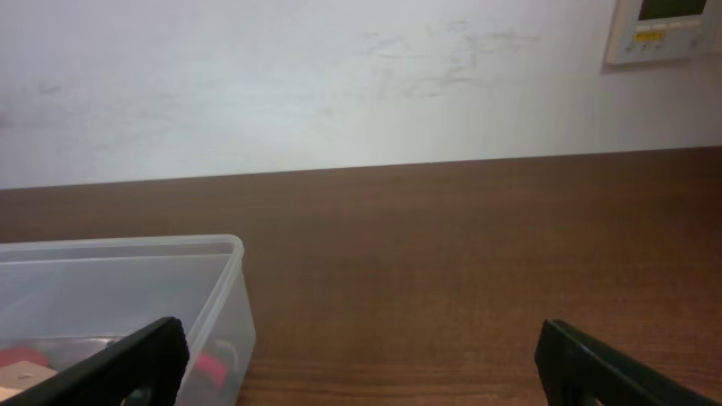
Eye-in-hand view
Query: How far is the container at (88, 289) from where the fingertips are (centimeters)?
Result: about 32.0 centimeters
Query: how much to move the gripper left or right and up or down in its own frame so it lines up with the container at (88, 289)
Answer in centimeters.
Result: left: 23.3 centimeters / down: 12.7 centimeters
